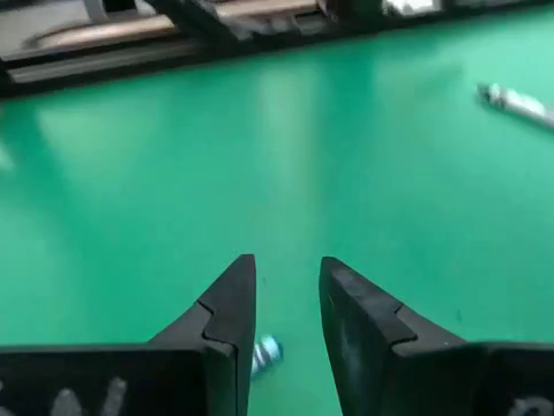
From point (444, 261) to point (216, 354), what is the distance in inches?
6.76

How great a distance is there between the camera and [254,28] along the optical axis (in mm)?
348

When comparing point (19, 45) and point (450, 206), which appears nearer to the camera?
point (450, 206)

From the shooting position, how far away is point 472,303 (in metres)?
0.181

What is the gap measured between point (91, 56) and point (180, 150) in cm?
17.6

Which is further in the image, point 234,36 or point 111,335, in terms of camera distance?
point 234,36

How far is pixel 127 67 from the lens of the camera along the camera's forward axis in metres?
0.343

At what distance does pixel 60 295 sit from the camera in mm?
193

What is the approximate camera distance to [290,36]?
13.99 inches

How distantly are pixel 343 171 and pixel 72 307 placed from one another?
0.178 metres

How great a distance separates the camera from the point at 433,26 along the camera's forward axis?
0.376m

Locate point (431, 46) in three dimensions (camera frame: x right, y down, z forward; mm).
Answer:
(140, -147, 351)

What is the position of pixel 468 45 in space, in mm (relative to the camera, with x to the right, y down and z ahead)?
(172, -147, 348)

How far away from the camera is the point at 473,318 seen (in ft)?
0.577

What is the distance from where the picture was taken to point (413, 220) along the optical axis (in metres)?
0.216

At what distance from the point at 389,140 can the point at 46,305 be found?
235 mm

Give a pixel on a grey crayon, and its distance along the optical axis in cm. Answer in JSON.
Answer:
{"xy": [541, 110], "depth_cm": 26.9}
